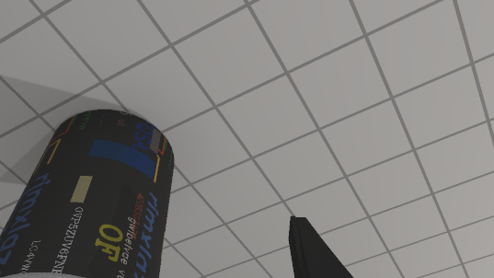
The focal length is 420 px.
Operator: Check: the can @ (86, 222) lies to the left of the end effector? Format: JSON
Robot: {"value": true}
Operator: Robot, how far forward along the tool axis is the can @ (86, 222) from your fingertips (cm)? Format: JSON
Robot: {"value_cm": 4.8}
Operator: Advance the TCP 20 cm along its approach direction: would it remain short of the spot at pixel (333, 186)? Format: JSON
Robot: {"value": false}
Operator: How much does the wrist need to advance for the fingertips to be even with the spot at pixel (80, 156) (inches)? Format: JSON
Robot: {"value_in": 3.4}
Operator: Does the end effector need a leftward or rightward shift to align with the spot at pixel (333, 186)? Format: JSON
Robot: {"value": "right"}
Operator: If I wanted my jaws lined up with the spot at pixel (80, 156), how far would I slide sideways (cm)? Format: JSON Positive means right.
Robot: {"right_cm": -4.5}
